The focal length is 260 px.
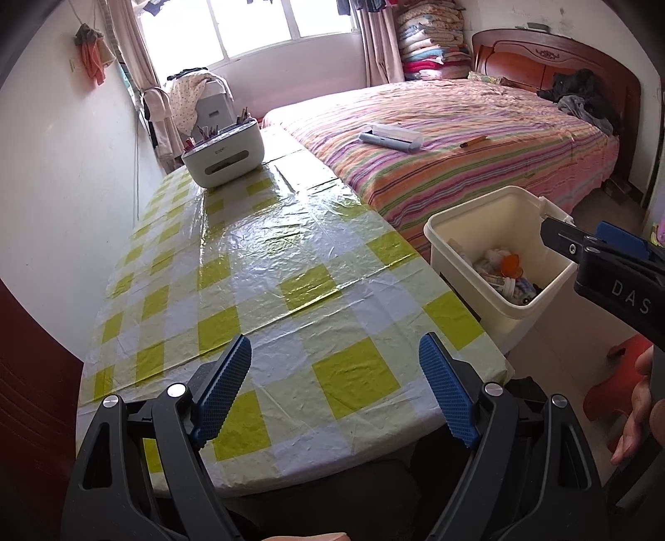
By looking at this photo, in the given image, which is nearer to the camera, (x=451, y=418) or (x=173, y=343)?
(x=451, y=418)

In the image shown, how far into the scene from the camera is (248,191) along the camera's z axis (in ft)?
1.64

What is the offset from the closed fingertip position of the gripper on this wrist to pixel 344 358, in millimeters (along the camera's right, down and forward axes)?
(9, 38, 80)

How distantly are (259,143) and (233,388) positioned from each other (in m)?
0.59

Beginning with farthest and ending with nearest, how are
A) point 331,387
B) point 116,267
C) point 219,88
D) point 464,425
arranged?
point 219,88, point 116,267, point 331,387, point 464,425

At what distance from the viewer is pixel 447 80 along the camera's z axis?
4.700 feet

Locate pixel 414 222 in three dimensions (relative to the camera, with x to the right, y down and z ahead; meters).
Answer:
(0.150, -0.096, 0.460)

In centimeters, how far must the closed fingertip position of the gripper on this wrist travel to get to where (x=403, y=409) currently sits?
9.4

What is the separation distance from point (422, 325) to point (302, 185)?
0.34 metres

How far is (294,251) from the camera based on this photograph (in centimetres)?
32.4

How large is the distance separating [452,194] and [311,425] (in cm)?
46.8

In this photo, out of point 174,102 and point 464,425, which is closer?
point 464,425

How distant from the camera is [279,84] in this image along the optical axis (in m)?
2.12

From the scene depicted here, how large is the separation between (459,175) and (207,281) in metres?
0.49

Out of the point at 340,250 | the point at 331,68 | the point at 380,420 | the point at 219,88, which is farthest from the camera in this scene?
the point at 331,68

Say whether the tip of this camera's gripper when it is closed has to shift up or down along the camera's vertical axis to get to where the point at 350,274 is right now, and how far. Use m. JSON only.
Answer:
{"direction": "up", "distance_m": 0.033}

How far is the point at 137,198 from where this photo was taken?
0.96 metres

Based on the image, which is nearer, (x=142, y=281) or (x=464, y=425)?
(x=464, y=425)

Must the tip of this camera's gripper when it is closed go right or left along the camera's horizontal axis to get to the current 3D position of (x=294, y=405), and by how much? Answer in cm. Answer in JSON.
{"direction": "left", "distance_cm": 3.3}

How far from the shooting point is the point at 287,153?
618mm

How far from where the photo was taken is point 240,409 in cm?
19.2

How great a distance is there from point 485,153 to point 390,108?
0.48 metres

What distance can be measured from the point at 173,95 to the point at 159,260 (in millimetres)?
1943

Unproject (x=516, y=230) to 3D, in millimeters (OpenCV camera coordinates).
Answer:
(310, -72, 353)

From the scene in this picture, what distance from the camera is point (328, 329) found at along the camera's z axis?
23.4cm

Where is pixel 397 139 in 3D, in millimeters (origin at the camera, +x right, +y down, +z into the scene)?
(133, -281, 479)

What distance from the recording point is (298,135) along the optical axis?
2.560ft
